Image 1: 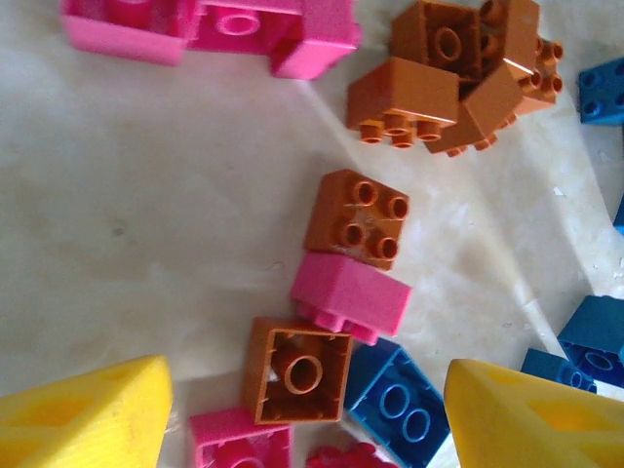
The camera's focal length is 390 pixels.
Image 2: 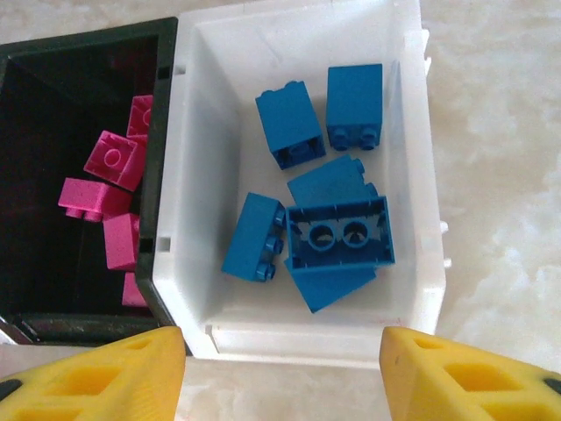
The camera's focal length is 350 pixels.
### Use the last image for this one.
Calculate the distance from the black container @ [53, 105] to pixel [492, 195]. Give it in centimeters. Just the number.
28.9

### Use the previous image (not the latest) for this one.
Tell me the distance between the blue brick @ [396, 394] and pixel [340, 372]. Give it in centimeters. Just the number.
3.2

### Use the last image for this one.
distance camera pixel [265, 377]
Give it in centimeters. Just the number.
20.9

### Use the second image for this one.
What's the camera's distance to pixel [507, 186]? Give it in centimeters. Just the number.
20.3

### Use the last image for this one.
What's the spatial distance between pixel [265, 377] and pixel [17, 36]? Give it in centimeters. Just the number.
37.6

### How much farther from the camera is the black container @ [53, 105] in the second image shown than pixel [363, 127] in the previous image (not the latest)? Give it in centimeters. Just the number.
7.6

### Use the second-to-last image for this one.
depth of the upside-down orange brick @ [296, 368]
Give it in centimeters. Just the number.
13.8

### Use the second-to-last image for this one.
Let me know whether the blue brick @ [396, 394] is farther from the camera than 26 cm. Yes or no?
No.

